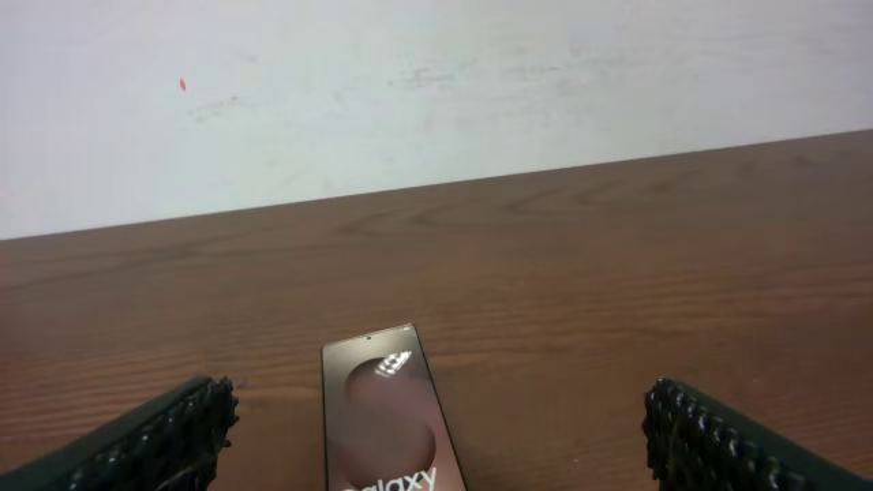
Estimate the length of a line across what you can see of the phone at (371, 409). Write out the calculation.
Real size ≈ 7.6 cm
Opposite edges: (325, 412), (439, 407)
Size in pixels = sqrt((439 - 325)^2 + (412 - 407)^2) = 114 px
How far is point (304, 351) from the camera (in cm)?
35.8
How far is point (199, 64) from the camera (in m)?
0.516
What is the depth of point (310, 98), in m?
0.552
